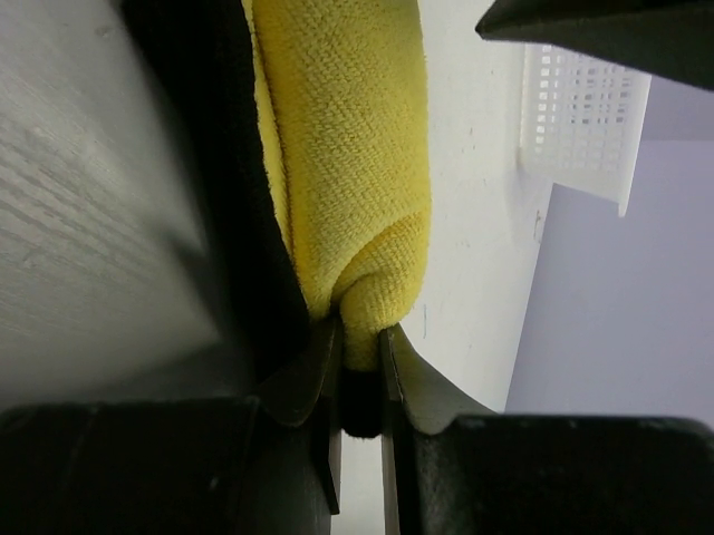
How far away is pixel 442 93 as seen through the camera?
0.793 ft

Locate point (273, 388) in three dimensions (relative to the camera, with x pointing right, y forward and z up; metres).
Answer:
(-0.018, 0.086, -0.022)

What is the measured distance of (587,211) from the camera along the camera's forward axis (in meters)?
0.80

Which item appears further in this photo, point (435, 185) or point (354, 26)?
point (435, 185)

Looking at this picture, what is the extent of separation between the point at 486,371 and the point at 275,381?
416mm

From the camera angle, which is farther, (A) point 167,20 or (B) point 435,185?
(B) point 435,185

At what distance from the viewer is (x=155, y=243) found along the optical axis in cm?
9.9

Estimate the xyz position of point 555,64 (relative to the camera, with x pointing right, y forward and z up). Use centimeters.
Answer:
(17.3, 39.7, 19.3)

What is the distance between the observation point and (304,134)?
4.35 inches

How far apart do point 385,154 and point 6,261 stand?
0.09 m

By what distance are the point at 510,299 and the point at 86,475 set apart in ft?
1.78

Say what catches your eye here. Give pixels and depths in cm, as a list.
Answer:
- yellow towel (347, 146): 11.2 cm

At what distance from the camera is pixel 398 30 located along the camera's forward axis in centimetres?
11.0

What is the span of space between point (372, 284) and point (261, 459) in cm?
8.6

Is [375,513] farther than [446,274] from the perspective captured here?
No

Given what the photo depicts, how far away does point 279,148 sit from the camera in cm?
11.4

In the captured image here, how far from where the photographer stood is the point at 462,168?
292 mm

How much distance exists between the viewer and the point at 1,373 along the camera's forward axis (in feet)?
0.25
